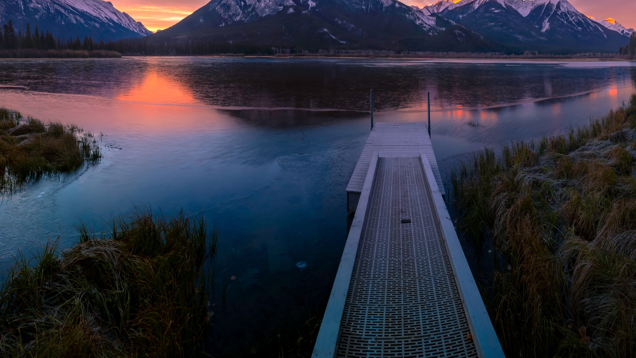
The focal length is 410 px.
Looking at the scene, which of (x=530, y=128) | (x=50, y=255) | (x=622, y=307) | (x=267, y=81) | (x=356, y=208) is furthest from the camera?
(x=267, y=81)

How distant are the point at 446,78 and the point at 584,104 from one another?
25151mm

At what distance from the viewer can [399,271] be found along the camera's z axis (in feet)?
18.8

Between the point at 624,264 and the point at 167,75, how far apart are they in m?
59.9

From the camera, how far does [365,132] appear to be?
62.7 feet

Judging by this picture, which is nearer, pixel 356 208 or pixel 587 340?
pixel 587 340

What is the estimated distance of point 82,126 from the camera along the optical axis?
65.8ft

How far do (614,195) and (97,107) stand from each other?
28108 millimetres

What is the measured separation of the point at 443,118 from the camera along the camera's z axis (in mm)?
23057

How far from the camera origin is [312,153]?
595 inches

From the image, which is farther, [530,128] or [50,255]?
[530,128]

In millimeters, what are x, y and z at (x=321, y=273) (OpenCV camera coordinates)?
(55, 1583, 7079)

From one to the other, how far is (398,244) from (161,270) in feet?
11.6

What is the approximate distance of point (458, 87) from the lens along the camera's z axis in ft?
133

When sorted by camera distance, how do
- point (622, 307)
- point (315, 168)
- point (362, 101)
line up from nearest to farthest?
point (622, 307) < point (315, 168) < point (362, 101)

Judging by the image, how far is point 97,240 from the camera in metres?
6.28

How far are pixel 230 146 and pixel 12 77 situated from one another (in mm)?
47413

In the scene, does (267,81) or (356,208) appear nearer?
(356,208)

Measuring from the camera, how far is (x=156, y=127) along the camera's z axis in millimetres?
20625

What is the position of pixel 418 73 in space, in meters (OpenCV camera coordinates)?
(15.02, -15.77, 60.84)

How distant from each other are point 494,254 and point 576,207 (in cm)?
193

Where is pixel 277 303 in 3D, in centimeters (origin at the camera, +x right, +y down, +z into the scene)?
(-60, 184, 625)

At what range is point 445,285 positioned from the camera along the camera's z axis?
5.34m
